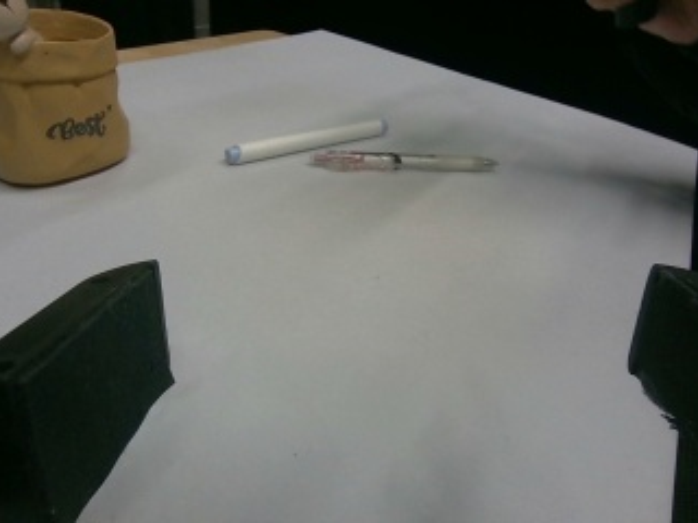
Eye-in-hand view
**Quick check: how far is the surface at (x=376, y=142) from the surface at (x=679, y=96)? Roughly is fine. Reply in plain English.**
Straight line: 234 mm.

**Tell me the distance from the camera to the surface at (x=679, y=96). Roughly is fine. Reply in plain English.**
Its depth is about 356 mm.

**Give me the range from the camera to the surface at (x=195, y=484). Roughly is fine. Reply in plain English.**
Close to 152 mm.

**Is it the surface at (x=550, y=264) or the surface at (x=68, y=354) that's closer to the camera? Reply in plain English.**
The surface at (x=68, y=354) is closer to the camera.

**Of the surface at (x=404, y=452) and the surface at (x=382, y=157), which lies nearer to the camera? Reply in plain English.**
The surface at (x=404, y=452) is closer.

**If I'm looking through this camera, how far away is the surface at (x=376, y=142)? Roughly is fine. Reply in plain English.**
391 mm or so.

